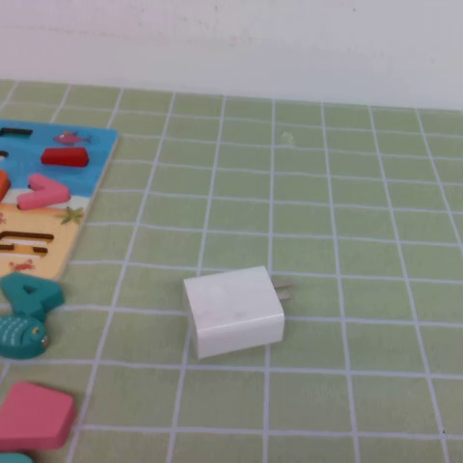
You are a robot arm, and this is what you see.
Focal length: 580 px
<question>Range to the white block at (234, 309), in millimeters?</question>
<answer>291</answer>
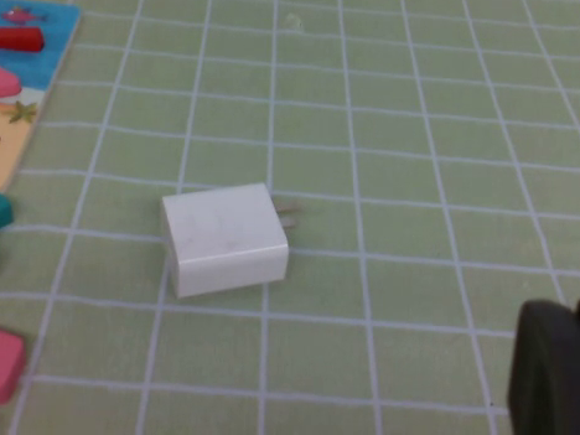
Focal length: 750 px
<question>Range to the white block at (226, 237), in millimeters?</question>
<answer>294</answer>
